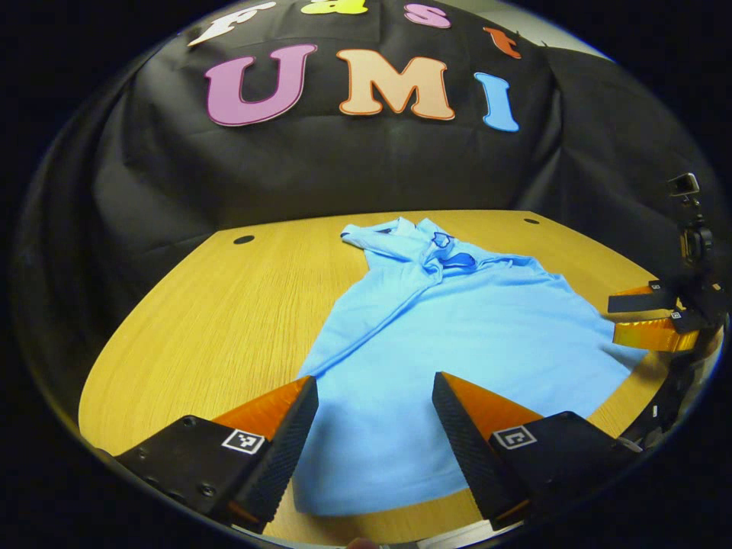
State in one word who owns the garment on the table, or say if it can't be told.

Unknown

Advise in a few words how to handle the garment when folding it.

Grip the edges gently and smooth out creases

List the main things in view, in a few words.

Shirt, wooden table, grippers, black cloth, colourful letters

Say the depth of the wooden table located at (204, 306). I need it in inches.

about 11.5 inches

